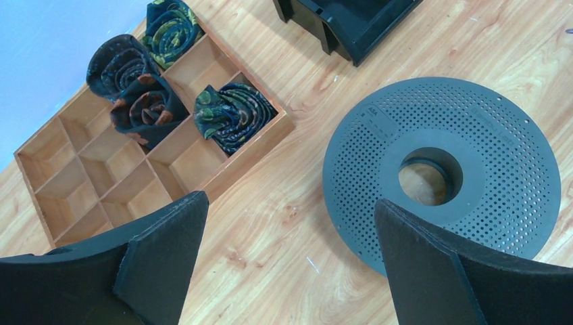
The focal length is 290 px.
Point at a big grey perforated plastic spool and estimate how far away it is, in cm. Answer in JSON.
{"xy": [434, 120], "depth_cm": 27.6}
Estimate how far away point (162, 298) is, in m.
0.10
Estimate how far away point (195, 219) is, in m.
0.13
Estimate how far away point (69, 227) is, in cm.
38.0
